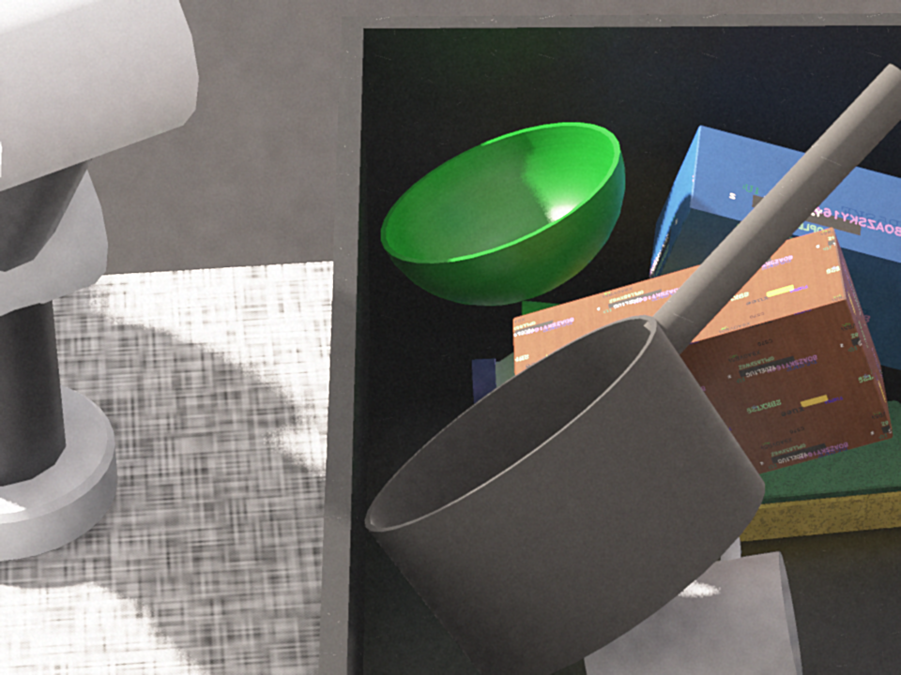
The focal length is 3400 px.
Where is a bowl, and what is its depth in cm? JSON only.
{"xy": [506, 210], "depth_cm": 191.0}
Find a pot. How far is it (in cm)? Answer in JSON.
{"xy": [611, 469], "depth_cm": 154.7}
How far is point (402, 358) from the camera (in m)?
2.028
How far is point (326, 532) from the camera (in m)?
1.574
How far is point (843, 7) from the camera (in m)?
2.411
